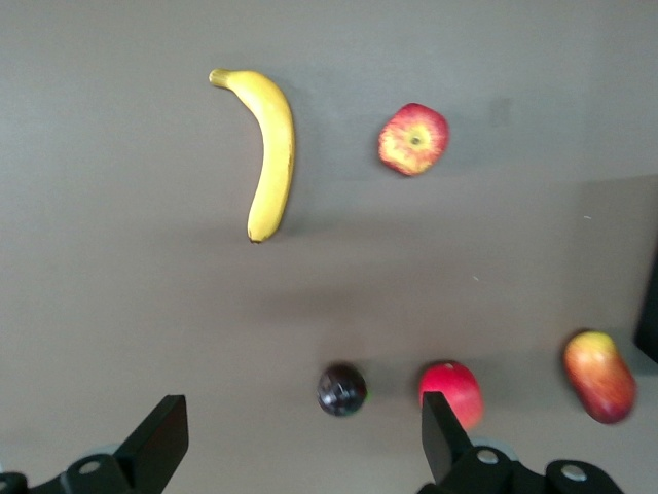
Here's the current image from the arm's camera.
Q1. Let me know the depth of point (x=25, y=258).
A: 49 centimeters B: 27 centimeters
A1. A

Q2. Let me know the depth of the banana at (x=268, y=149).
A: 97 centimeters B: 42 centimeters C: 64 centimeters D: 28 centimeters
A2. B

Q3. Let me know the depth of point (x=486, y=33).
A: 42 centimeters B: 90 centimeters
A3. A

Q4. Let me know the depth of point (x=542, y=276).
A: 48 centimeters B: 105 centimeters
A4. A

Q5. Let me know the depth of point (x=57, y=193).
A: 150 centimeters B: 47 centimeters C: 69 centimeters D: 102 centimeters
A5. B

